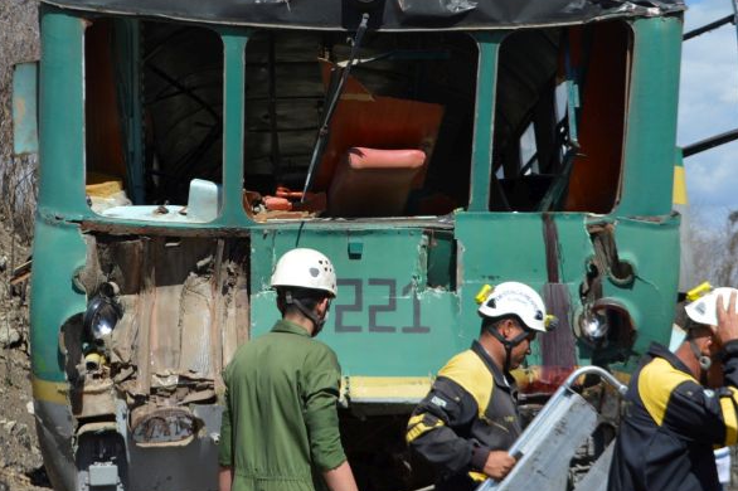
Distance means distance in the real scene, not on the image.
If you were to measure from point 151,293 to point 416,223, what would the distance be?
130 cm

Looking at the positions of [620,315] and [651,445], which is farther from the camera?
[620,315]

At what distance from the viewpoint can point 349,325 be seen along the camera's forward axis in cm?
636

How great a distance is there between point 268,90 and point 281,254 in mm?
1878

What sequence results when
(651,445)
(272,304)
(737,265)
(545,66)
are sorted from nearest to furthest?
(651,445)
(272,304)
(545,66)
(737,265)

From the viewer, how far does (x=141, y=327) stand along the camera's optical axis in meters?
6.30

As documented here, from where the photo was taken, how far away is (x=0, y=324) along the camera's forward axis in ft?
37.8

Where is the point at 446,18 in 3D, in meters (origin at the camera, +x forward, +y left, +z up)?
(6.52, -0.37, 1.09)

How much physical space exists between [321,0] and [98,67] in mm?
1247

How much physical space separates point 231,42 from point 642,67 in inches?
78.7

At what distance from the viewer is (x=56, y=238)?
248 inches

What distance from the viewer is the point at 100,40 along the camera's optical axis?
6.84m

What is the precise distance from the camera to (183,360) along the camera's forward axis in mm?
6251

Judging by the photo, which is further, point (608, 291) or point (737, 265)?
point (737, 265)

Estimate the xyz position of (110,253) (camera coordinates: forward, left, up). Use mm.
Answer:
(6345, 1202, -38)

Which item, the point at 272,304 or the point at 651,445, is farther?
the point at 272,304

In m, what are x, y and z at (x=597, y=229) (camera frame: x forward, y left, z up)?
(6.59, -1.10, 0.08)

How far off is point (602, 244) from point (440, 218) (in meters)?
0.79

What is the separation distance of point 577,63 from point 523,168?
127 centimetres

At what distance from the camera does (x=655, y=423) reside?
445 cm

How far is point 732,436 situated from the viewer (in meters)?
4.32

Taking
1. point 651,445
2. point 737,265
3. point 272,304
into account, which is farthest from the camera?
point 737,265

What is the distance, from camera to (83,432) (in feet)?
19.9
